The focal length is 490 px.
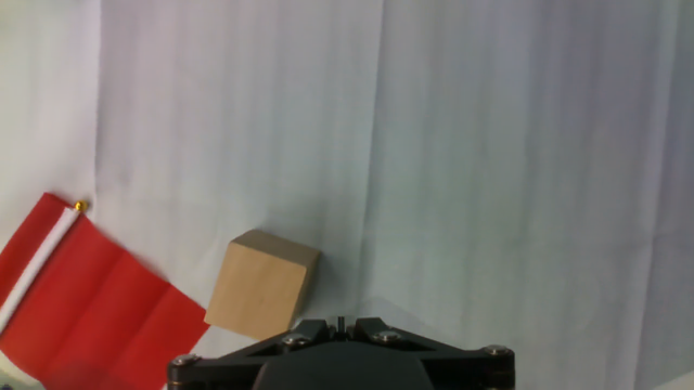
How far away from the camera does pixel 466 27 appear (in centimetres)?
37.4

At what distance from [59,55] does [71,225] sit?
0.14 meters

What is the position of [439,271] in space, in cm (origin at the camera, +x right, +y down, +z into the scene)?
(7.1, 6.5, 39.1)

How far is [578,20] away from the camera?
1.214ft

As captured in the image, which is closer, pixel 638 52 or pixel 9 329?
pixel 638 52

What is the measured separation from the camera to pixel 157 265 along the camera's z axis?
1.315 ft

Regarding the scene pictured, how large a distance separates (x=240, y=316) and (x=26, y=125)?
23.7cm

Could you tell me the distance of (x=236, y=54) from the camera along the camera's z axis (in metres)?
0.38

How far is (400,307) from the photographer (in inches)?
15.54

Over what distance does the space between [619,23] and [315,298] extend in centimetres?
31.5

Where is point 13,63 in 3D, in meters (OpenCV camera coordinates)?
(-0.268, -0.101, 0.391)

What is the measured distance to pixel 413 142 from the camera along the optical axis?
1.258 ft

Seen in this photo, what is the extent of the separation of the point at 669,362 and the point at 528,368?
0.361ft

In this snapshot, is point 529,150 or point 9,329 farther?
point 9,329

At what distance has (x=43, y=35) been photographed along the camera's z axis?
1.273ft

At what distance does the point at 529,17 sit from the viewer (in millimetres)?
372

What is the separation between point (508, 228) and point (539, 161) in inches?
2.22

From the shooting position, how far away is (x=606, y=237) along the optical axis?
15.02 inches

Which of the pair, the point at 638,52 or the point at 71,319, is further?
the point at 71,319

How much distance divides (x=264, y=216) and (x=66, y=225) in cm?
15.9

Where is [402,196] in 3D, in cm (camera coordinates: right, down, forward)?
(4.2, 0.5, 38.7)
